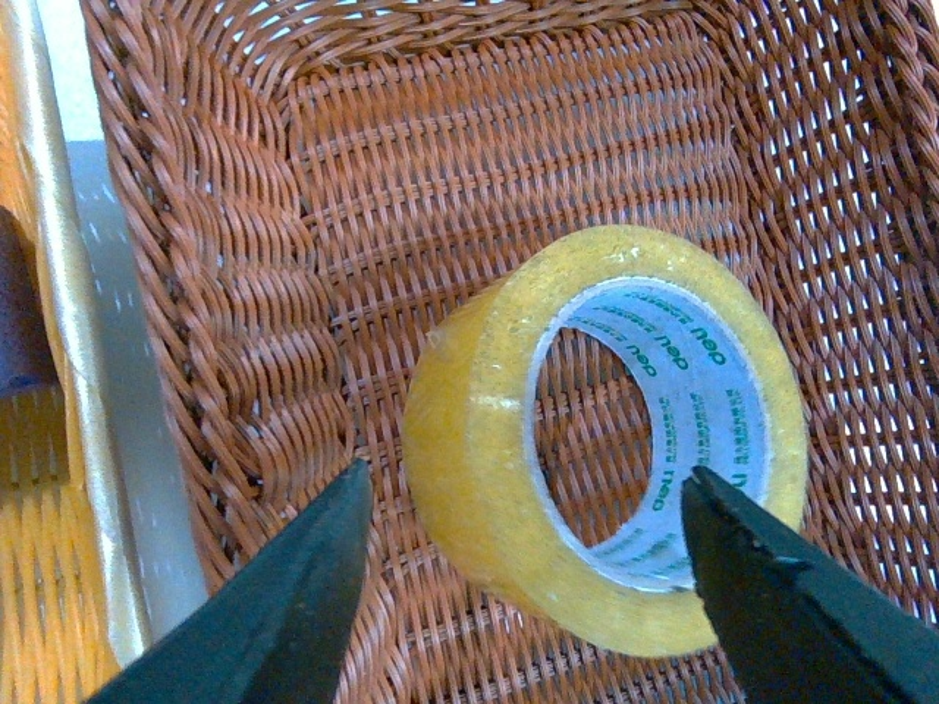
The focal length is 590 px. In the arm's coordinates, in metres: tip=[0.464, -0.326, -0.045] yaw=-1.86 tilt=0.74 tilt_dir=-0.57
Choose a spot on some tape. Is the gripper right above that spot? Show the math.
Tape: at (484, 440)
Where the gripper would land: (462, 478)
Gap right in the image ≈ 0.005 m
Gap up in the image ≈ 0.010 m
Image right, in the arm's axes = (cos(yaw), sin(yaw)) = (cos(-1.86), sin(-1.86)) = (-0.285, -0.958)
Image up, in the arm's axes = (-sin(yaw), cos(yaw)) = (0.958, -0.285)
Move = gap right * image right + gap up * image up = 0.005 * (-0.285, -0.958) + 0.010 * (0.958, -0.285) = (0.008, -0.008) m
Target = tip + move = (0.464, -0.326) + (0.008, -0.008) = (0.472, -0.334) m
Distance to move = sqrt(0.008^2 + (-0.008)^2) = 0.011 m
Lined up (within 0.02 m)? 0.011 < 0.02, so yes
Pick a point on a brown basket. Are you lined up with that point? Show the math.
Brown basket: at (439, 147)
Where the gripper would land: (462, 478)
Gap right in the image ≈ 0.003 m
Gap up in the image ≈ 0.117 m
Image right, in the arm's axes = (cos(yaw), sin(yaw)) = (cos(-1.86), sin(-1.86)) = (-0.285, -0.958)
Image up, in the arm's axes = (-sin(yaw), cos(yaw)) = (0.958, -0.285)
Move = gap right * image right + gap up * image up = 0.003 * (-0.285, -0.958) + 0.117 * (0.958, -0.285) = (0.111, -0.036) m
Target = tip + move = (0.464, -0.326) + (0.111, -0.036) = (0.575, -0.362) m
Distance to move = sqrt(0.111^2 + (-0.036)^2) = 0.117 m
Lined up (within 0.02 m)? 0.117 >= 0.02, so no
